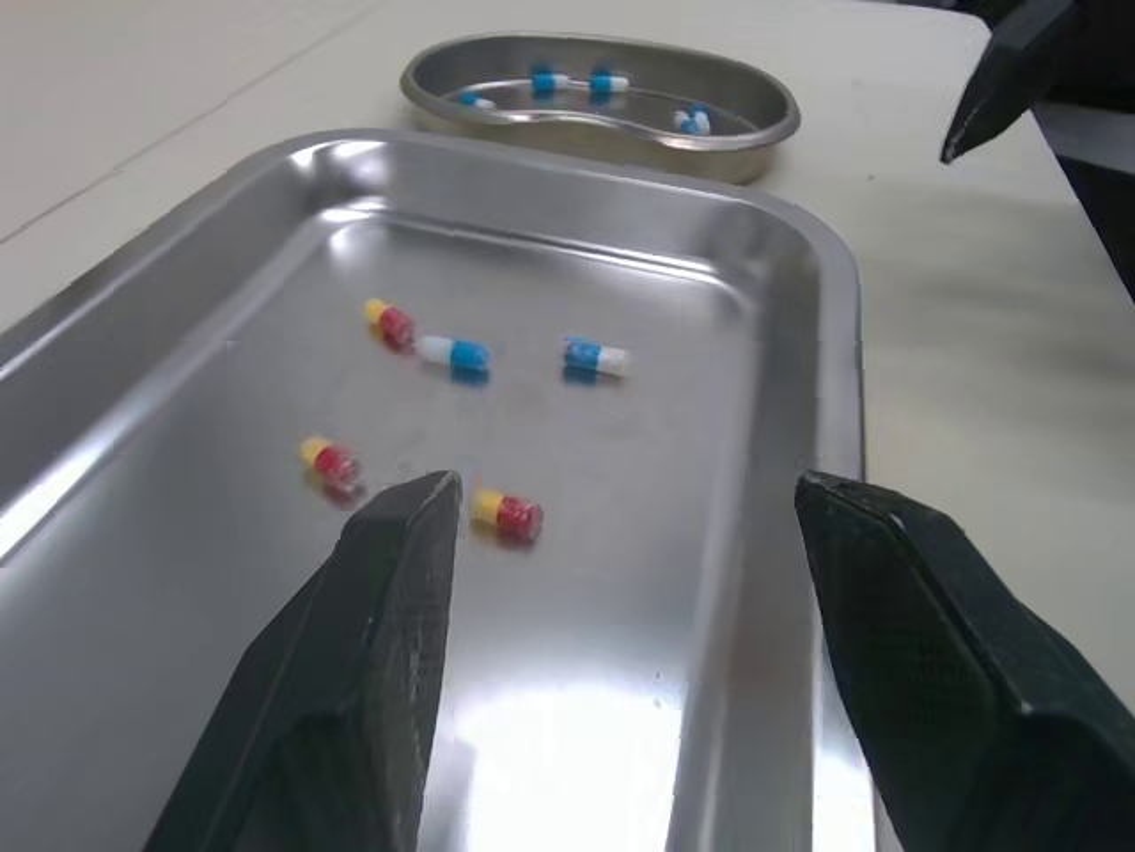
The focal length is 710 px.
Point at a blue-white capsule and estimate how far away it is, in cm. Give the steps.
Location: (438, 350)
Edges: (417, 345), (490, 360)
Size in the image = sqrt((490 - 417)^2 + (360 - 345)^2) = 75 px
Real size: about 2.4 cm
Depth = focal length * real size / size in the image = 710 * 2.4 / 75 = 22.7 cm
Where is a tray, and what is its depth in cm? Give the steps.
Location: (754, 114)
Edges: (409, 63), (795, 131)
Size in the image = sqrt((795 - 409)^2 + (131 - 63)^2) = 392 px
Real size: about 17.5 cm
Depth = focal length * real size / size in the image = 710 * 17.5 / 392 = 31.7 cm
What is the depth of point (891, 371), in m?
0.221
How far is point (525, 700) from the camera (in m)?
0.141
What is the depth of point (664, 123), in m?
0.343
